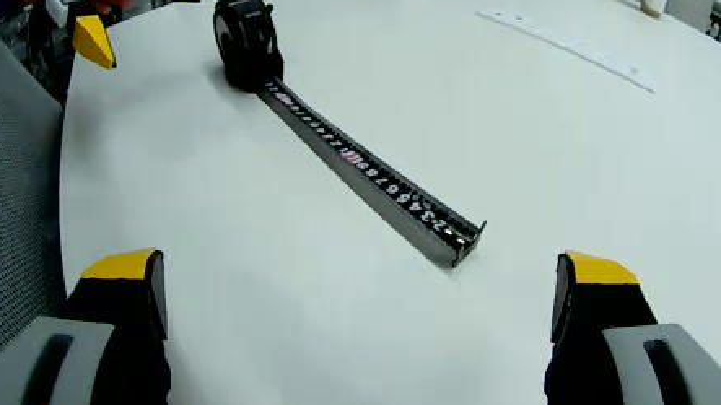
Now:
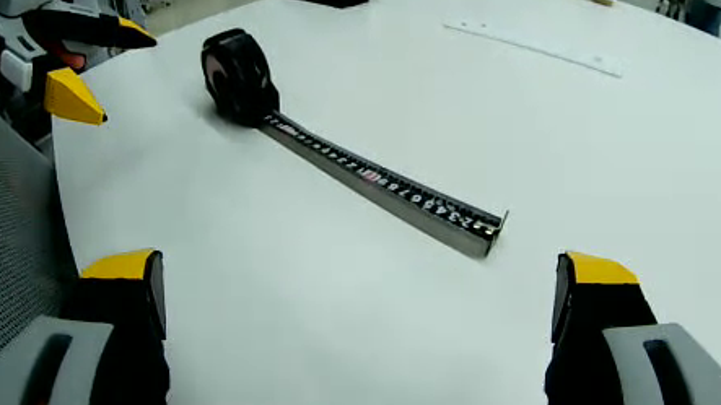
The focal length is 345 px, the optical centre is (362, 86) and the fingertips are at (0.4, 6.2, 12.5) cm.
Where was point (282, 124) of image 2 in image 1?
[280, 92]
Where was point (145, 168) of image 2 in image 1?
[142, 118]
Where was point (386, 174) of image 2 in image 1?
[368, 158]
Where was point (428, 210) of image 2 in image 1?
[401, 205]
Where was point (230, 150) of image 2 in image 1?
[227, 112]
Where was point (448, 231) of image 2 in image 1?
[419, 233]
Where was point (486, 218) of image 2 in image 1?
[461, 225]
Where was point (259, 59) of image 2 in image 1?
[265, 24]
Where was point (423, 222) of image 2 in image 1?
[396, 217]
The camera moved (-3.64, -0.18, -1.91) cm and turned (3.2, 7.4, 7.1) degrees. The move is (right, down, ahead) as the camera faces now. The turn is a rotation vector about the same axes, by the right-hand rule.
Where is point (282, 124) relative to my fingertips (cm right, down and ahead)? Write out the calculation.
Same point in image 1: (280, 92)
Lens distortion: small
Without the rotation = (280, 92) rotated by (-3.2, -7.4, -7.1) degrees = (234, 125)
Shift in x = 234 - 282 = -48 px
Pixels from centre = 234 - 362 = -128 px
Depth = (focal length * move right - pixels from centre * move ahead) / shift = (345 * (-3.64) - (-128) * (-1.91)) / (-48) = (-1255.8 - 244.48) / (-48) = -1500.28 / (-48) = 31.3 cm
Right of the camera ~ -7.4 cm
Down from the camera ~ 3.5 cm
From the fingertips = (right, down, depth) - fingertips = (-7.4, 3.5, 31.3) - (0.4, 6.2, 12.5) = (-7.8, -2.7, 18.8) cm
Would the fingertips close on that exact spot? no
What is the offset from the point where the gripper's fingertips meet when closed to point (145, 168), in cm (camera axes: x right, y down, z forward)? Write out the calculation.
Same point in image 1: (142, 118)
Lens distortion: significant, but it mostly cancels in the depth
Without the rotation = (142, 118) rotated by (-3.2, -7.4, -7.1) degrees = (79, 175)
Shift in x = 79 - 145 = -66 px
Pixels from centre = 79 - 362 = -283 px
Depth = (focal length * move right - pixels from centre * move ahead) / shift = (345 * (-3.64) - (-283) * (-1.91)) / (-66) = (-1255.8 - 540.53) / (-66) = -1796.33 / (-66) = 27.2 cm
Right of the camera ~ -20.3 cm
Down from the camera ~ 7.8 cm
From the fingertips = (right, down, depth) - fingertips = (-20.3, 7.8, 27.2) - (0.4, 6.2, 12.5) = (-20.7, 1.6, 14.7) cm
Would the fingertips close on that exact spot? no
